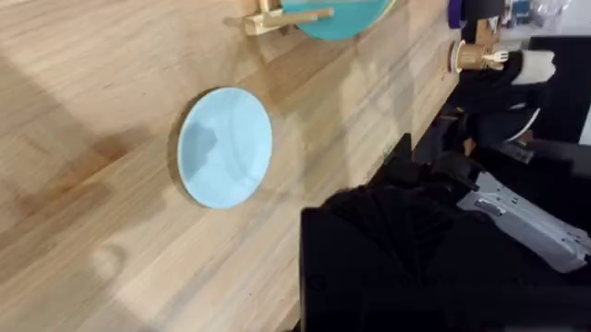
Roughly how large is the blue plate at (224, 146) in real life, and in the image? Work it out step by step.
True size ≈ 11.3 cm
Opposite edges: (224, 88), (224, 207)
Size in the image = 207 − 88 = 119 px
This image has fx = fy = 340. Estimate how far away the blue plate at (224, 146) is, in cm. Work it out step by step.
Depth = focal length × true size ÷ size in the image = 340 × 11.3 ÷ 119 = 32.3 cm
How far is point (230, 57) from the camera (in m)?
0.309
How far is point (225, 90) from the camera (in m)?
0.301
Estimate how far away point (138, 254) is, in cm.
27.3
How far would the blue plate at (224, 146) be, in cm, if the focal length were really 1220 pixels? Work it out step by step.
Depth = focal length × true size ÷ size in the image = 1220 × 11.3 ÷ 119 = 115.8 cm
